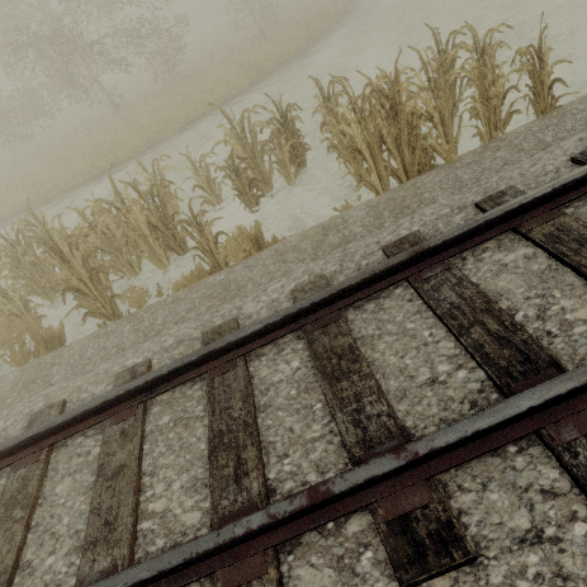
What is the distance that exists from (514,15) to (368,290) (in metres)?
11.3

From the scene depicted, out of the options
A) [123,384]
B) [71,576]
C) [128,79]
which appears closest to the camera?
[71,576]

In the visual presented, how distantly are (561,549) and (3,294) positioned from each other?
7.79m

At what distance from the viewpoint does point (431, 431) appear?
2.61 meters

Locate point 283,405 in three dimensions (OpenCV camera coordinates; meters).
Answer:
(-0.08, 0.84, 3.18)

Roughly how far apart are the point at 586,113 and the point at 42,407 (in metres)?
6.89

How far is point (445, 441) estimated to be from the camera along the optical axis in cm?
230

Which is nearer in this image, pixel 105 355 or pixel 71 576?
pixel 71 576

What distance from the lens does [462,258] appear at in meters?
3.56

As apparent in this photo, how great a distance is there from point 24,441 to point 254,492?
7.87 ft

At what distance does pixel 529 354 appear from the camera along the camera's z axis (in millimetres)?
2661

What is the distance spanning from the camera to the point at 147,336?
4.81 metres

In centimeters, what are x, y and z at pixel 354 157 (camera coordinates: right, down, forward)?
(97, -219, 636)

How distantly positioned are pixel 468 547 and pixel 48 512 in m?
3.07

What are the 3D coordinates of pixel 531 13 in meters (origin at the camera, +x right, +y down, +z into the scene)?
(6.09, -7.19, 9.99)

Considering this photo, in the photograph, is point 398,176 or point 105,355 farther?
point 398,176

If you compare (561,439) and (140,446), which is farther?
(140,446)

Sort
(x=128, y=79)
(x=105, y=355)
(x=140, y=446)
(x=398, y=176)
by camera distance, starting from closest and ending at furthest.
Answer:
(x=140, y=446), (x=105, y=355), (x=398, y=176), (x=128, y=79)

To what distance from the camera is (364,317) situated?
350 centimetres

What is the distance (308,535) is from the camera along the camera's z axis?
2.46m

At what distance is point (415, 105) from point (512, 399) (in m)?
4.14

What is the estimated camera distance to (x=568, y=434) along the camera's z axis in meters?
2.27

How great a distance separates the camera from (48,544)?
3099mm
